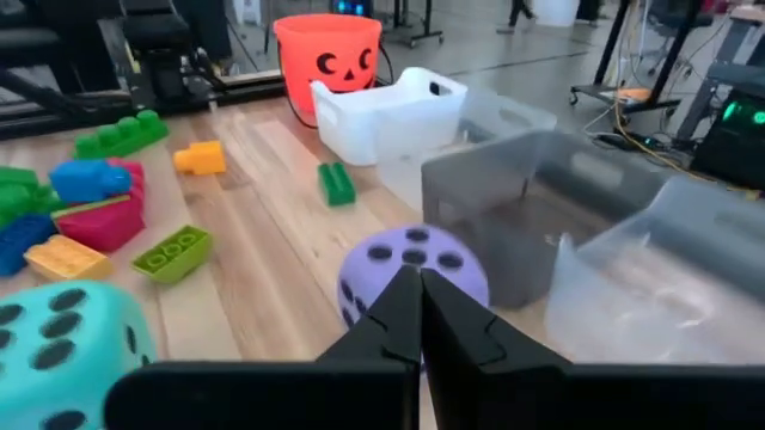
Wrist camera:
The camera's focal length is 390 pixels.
> I need the approach-axis distance from the fingertips to the green brick @ (169,262).
(A) 105 millimetres
(B) 204 millimetres
(B) 204 millimetres
> Which way is the green brick @ (169,262) from the gripper, left or right?
(A) right
(B) left
(B) left
> Along the gripper's pointing direction, how far is the fingertip plane from the purple die?
(A) 147 millimetres
(B) 278 millimetres
(C) 78 millimetres
(A) 147 millimetres
> Along the gripper's forward direction, how far do the fingertips have left to the yellow brick @ (60,258)?
(A) 198 millimetres
(B) 132 millimetres
(C) 89 millimetres
(D) 59 millimetres
(A) 198 millimetres
